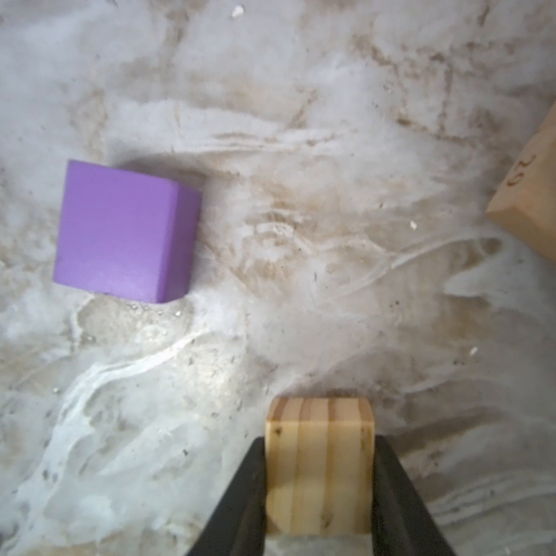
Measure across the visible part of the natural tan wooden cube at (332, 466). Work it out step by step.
True size: about 2.8 cm
Edge pixels: (266, 466), (372, 466)
Apparent size = 372 - 266 = 106 px
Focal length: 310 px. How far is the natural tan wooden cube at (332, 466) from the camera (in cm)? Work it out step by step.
Depth = focal length * true size / apparent size = 310 * 2.8 / 106 = 8.2 cm
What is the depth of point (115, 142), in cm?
9.2
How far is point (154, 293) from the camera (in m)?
0.079
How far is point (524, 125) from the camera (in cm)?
9.1
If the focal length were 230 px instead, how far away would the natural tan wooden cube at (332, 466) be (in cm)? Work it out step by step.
Depth = focal length * true size / apparent size = 230 * 2.8 / 106 = 6.1 cm
